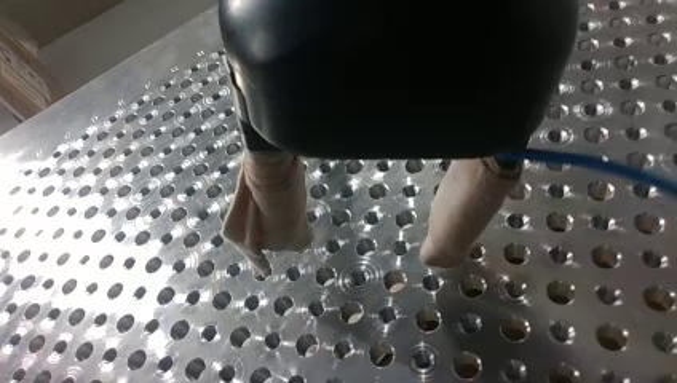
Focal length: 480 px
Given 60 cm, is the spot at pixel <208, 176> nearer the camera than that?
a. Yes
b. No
a
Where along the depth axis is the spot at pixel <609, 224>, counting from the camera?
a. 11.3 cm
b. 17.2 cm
b
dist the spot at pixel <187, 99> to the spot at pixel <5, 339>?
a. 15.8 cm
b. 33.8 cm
a
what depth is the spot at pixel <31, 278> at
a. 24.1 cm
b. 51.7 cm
a
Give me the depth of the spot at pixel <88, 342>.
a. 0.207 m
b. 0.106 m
a
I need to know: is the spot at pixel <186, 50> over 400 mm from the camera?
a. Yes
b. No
b
